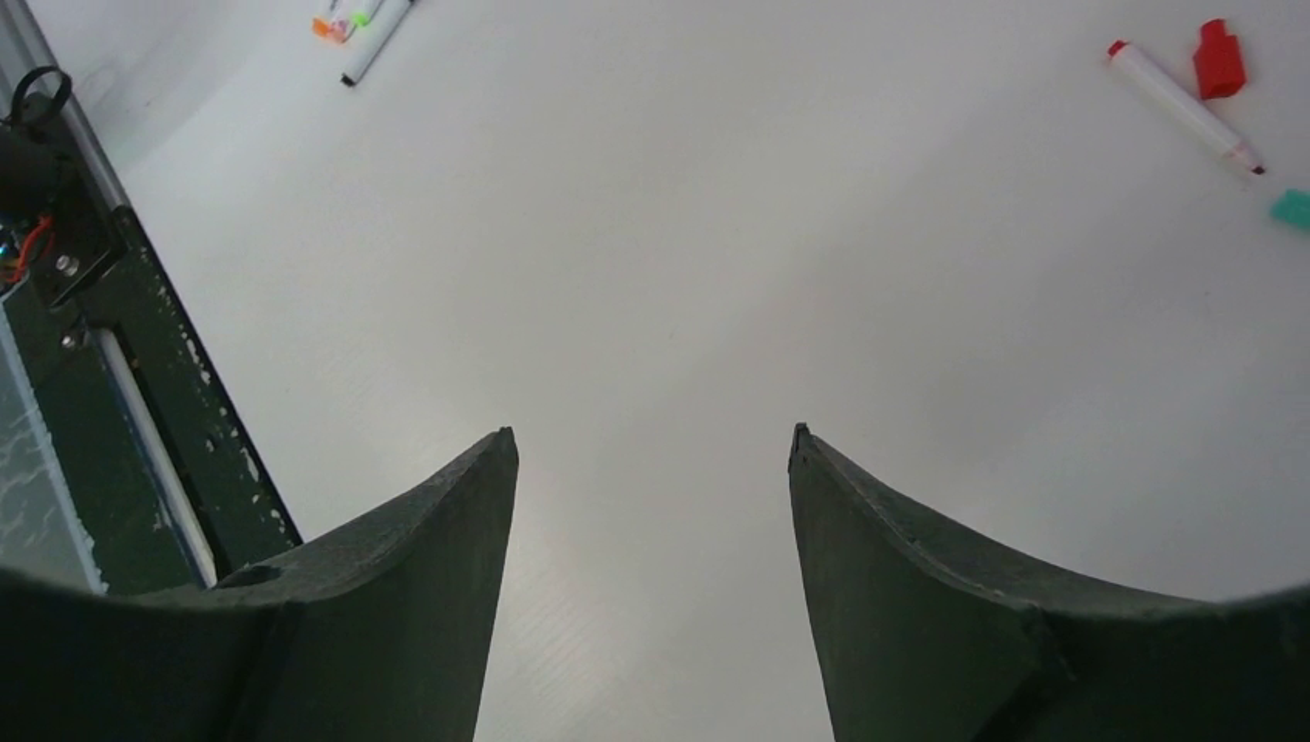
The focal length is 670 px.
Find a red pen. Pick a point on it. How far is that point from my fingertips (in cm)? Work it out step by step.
Where the fingertips would meet: pixel (653, 447), depth: about 14.9 cm
Red pen: pixel (1181, 105), depth: about 29.8 cm
Forward = object depth - fingertip depth = 29.8 - 14.9 = 14.9 cm
Right of the fingertips: about 23.7 cm
Down from the fingertips: about -13.7 cm
Distance = sqrt(forward^2 + right^2 + down^2) = sqrt(14.9^2 + 23.7^2 + (-13.7)^2) = 31.2 cm
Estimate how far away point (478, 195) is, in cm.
39.6
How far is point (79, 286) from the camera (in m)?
0.47
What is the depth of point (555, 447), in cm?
34.3
